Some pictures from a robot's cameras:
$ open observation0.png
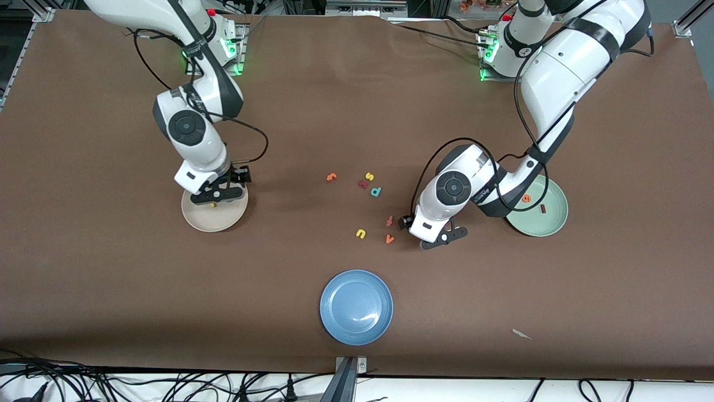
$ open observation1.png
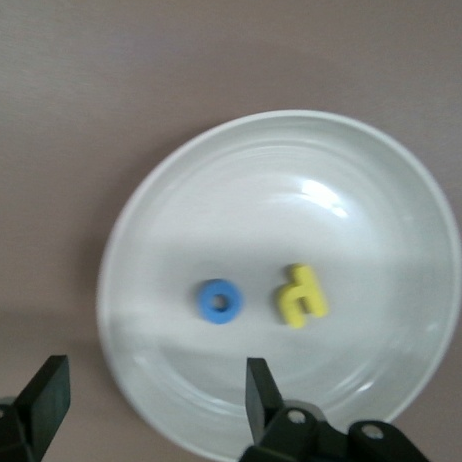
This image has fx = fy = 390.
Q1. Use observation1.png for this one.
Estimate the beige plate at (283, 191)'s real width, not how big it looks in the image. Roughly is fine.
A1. 8 inches

